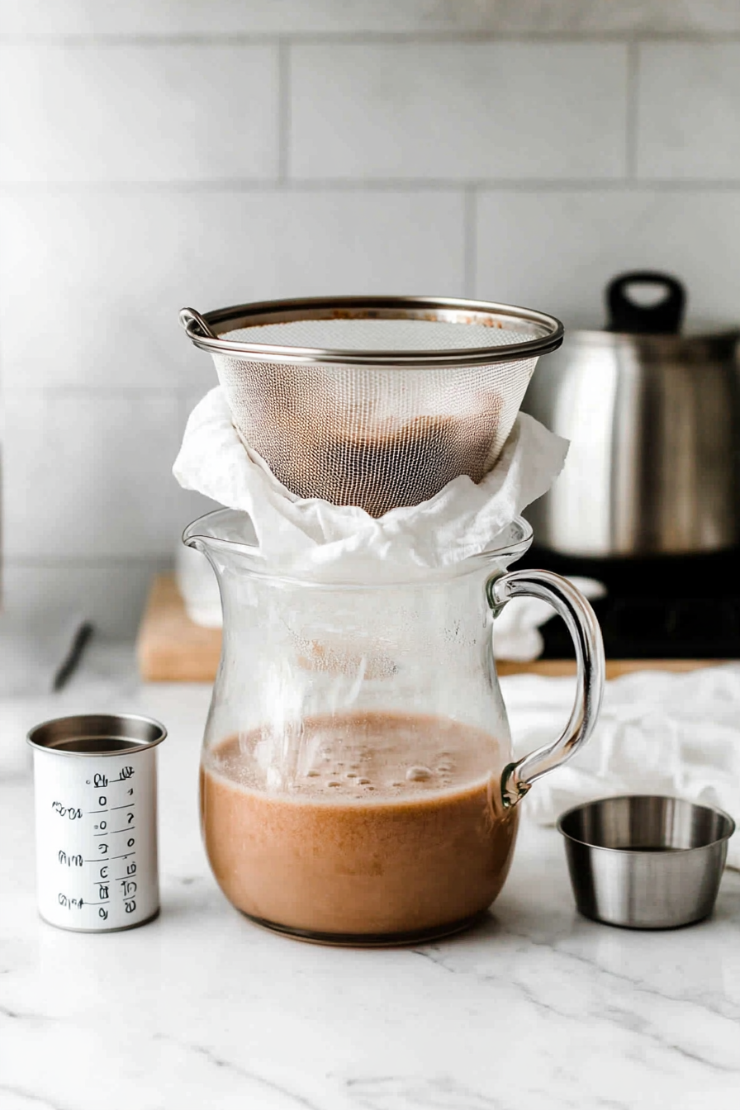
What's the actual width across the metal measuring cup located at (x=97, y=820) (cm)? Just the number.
4.8
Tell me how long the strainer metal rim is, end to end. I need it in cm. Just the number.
15.8
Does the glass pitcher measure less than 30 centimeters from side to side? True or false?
True
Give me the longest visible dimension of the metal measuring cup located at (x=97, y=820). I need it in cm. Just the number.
8.9
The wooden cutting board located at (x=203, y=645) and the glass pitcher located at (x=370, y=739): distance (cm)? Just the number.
43.2
